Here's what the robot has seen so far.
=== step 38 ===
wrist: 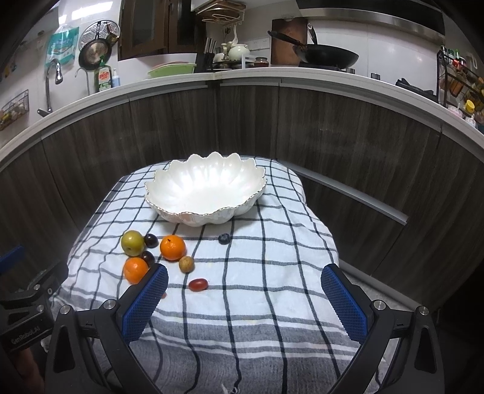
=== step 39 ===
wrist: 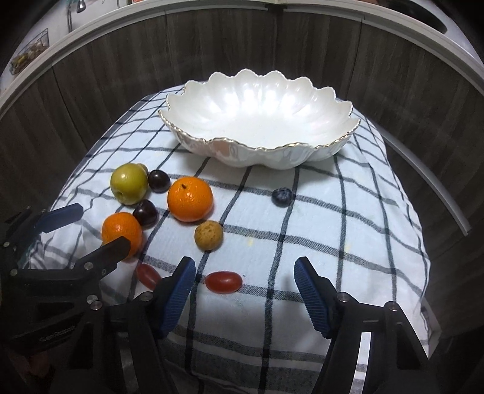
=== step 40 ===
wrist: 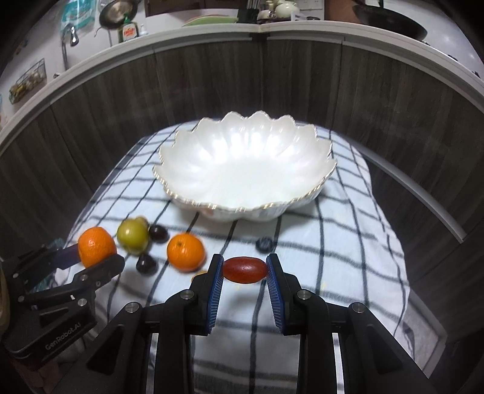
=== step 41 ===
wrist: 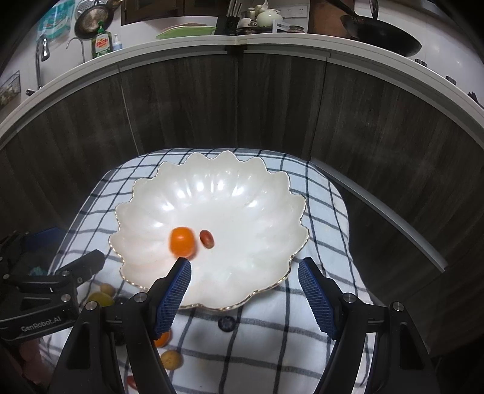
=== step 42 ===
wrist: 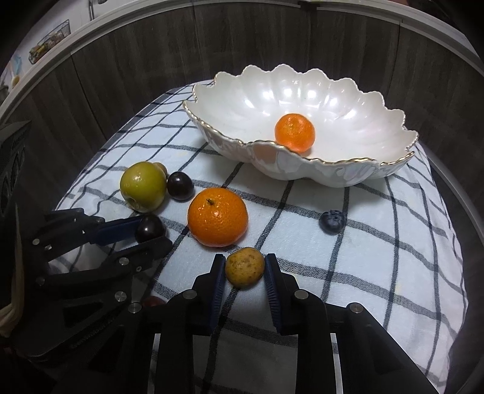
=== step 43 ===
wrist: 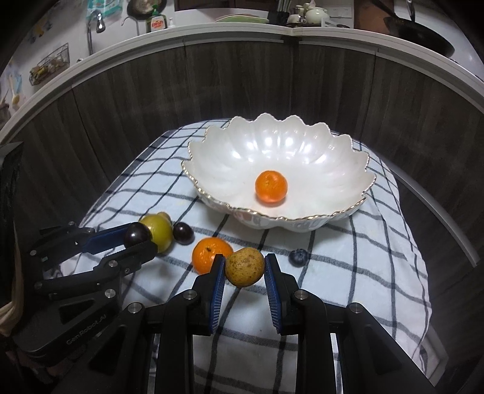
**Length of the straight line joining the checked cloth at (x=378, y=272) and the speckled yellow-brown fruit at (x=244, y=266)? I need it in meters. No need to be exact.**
roughly 0.18 metres

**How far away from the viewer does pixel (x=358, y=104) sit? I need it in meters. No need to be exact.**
roughly 0.45 metres

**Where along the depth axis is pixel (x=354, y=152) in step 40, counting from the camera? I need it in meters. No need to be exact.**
roughly 0.37 metres

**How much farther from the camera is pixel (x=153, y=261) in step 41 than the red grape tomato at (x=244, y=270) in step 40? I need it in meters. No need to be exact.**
0.13 metres

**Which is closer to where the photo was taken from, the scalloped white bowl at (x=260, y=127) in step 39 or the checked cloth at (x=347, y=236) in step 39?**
the checked cloth

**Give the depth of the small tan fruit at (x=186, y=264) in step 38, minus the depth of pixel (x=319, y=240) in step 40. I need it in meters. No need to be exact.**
0.05 metres

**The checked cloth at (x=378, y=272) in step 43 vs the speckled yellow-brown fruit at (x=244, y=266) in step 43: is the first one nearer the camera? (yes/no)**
no

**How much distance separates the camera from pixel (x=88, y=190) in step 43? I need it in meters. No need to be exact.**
roughly 0.54 metres

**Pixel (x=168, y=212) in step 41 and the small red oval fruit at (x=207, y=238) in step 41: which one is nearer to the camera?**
the small red oval fruit at (x=207, y=238) in step 41

